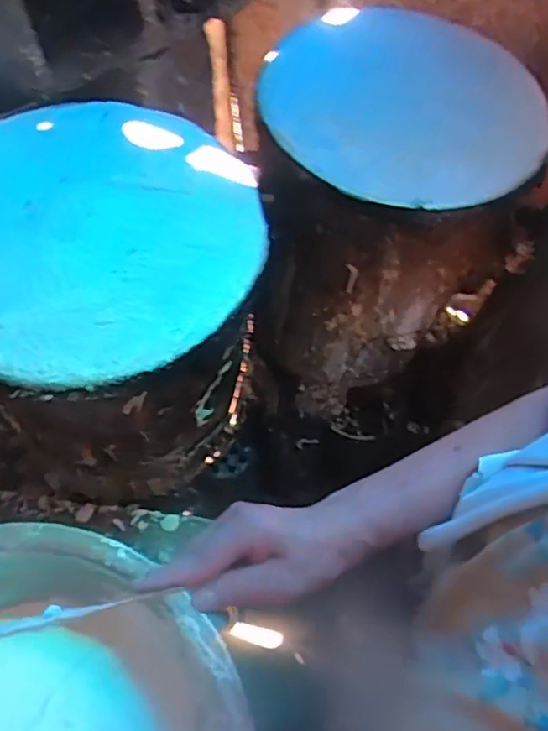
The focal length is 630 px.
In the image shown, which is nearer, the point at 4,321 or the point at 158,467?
the point at 4,321

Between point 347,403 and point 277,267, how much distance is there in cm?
32.1

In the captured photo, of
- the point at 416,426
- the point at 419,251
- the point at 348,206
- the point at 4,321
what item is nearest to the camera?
the point at 4,321

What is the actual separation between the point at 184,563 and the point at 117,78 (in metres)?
0.745

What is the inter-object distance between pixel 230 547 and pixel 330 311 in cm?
62.8

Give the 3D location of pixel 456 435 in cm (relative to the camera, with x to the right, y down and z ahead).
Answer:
(13.1, 5.1, 45.7)

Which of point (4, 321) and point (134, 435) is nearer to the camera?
point (4, 321)

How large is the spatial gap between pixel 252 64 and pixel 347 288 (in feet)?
1.998

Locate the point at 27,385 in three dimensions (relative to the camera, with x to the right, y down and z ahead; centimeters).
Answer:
(-23.2, 1.9, 58.5)

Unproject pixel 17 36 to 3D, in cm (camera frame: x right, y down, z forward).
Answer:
(-32.2, -41.3, 77.3)

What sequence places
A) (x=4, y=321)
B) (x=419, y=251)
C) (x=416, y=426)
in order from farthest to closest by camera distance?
(x=416, y=426) → (x=419, y=251) → (x=4, y=321)

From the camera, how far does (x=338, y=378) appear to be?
112.9 centimetres

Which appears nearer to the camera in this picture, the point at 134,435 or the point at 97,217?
the point at 97,217

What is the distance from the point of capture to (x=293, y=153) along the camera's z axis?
2.456 feet

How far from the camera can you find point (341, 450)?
3.893 feet

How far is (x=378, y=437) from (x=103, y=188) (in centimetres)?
72.2

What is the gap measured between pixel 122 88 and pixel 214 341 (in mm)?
473

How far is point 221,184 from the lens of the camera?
68.1 cm

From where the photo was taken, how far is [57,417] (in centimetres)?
69.9

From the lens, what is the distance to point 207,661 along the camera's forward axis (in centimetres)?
65.3

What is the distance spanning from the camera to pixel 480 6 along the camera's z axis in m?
1.036

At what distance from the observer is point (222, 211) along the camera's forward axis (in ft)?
2.205

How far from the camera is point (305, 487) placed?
1.202 meters
